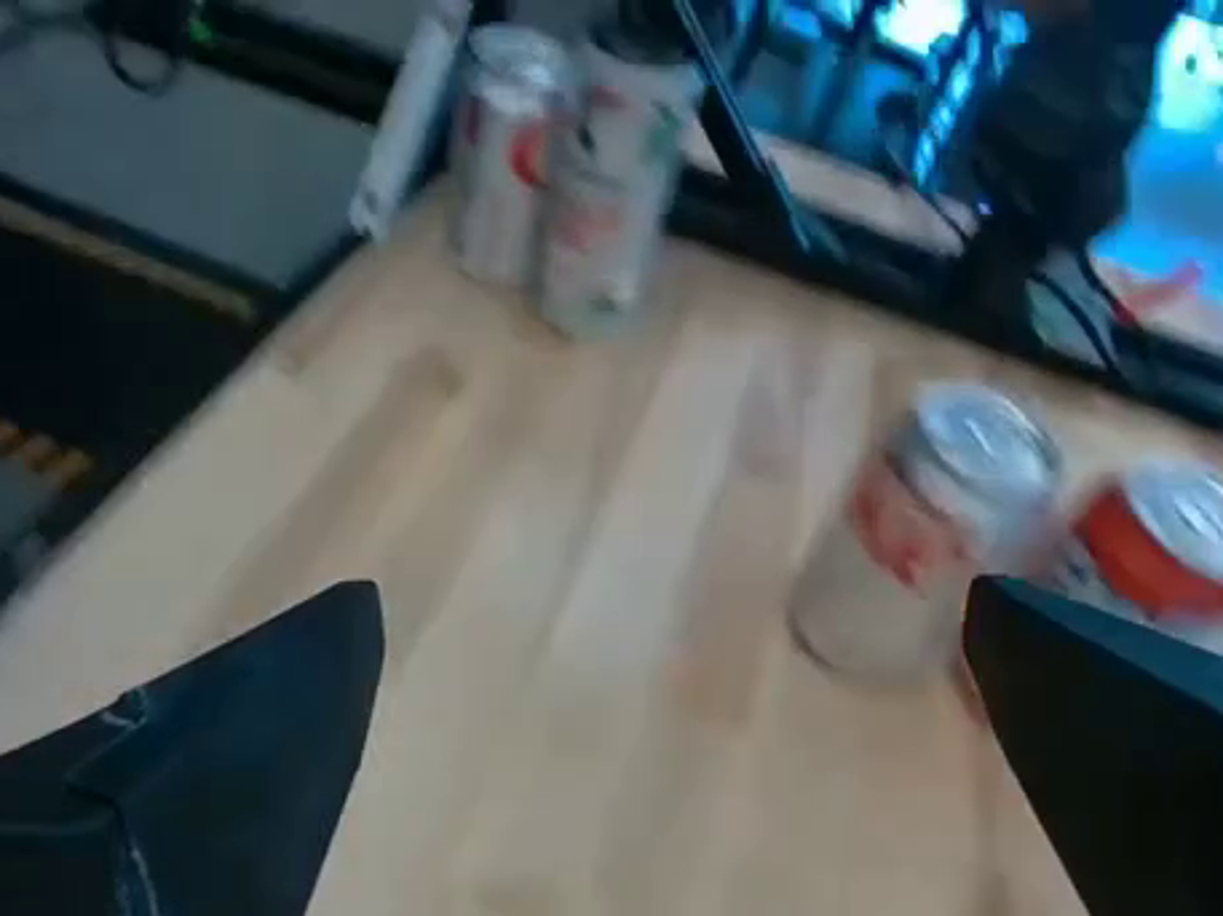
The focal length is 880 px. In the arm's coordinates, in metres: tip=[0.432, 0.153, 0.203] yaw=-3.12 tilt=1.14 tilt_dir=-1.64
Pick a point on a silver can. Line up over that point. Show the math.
Silver can: pixel (927, 523)
Spot straight below the gripper: below the picture
Gap right in the picture ≈ 0.123 m
Gap up in the picture ≈ 0.137 m
Picture right, in the arm's axes = (cos(yaw), sin(yaw)) = (cos(-3.12), sin(-3.12)) = (-1.000, -0.022)
Picture up, in the arm's axes = (-sin(yaw), cos(yaw)) = (0.022, -1.000)
Move = gap right * picture right + gap up * picture up = 0.123 * (-1.000, -0.022) + 0.137 * (0.022, -1.000) = (-0.120, -0.140) m
New position = tip + move = (0.432, 0.153) + (-0.120, -0.140) = (0.312, 0.013) m
Length of the move = sqrt((-0.120)^2 + (-0.140)^2) = 0.184 m
Already lined up (within 0.02 m)? 0.184 >= 0.02, so no
